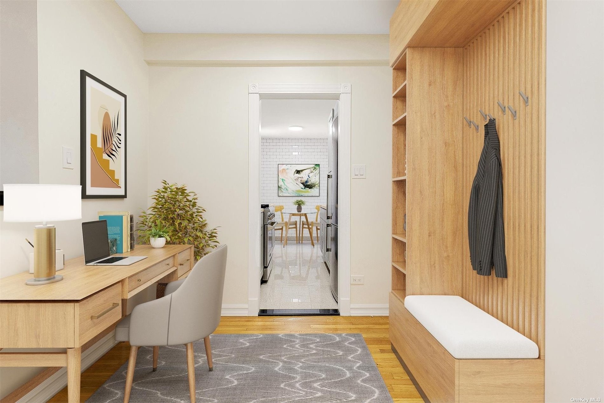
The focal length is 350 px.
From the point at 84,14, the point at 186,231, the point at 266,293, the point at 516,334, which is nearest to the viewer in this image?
the point at 516,334

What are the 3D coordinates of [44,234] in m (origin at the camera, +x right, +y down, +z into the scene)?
(-1.21, 0.16, 1.63)

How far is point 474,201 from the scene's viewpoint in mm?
2146

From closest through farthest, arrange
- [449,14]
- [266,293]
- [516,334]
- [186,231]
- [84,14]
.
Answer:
[516,334]
[449,14]
[84,14]
[186,231]
[266,293]

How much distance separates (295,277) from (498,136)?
12.0ft

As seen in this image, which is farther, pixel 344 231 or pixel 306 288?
pixel 306 288

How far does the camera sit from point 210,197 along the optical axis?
3529 millimetres

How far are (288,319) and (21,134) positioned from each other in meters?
2.55

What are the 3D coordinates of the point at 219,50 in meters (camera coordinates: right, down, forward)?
(-0.81, -1.49, 3.42)

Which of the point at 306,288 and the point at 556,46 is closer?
the point at 556,46

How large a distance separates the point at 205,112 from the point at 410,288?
254 centimetres

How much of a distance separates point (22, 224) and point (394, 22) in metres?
2.86

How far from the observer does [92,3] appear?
2525 mm

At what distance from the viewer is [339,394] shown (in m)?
2.07

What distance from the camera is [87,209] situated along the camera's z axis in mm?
2457

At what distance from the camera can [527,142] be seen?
1748 mm

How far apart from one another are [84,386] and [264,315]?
65.3 inches

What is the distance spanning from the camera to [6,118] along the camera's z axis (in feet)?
6.21

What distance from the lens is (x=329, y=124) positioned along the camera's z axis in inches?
185

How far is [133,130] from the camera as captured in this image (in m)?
3.22

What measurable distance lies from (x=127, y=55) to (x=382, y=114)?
2.44 meters

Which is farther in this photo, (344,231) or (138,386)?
(344,231)

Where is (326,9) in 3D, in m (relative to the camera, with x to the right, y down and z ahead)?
(0.21, -1.64, 2.97)
